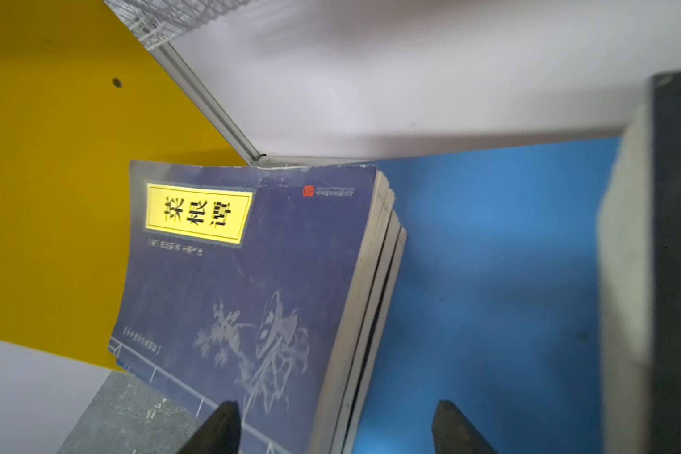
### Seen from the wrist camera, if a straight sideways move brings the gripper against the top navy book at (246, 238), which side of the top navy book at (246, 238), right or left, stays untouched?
left

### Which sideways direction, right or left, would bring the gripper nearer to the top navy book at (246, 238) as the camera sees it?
left

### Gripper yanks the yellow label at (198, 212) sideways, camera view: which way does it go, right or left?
right

